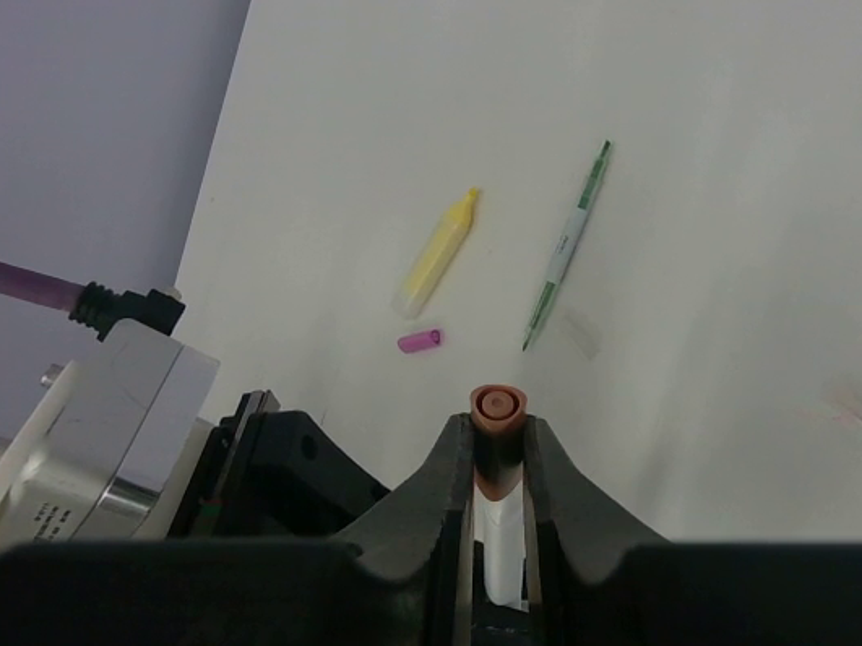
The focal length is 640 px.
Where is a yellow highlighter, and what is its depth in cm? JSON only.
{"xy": [453, 229], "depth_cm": 43.5}
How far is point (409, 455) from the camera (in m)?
0.44
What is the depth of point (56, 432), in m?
0.12
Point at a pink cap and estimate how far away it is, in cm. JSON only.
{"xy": [424, 340], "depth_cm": 44.0}
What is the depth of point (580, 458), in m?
0.37
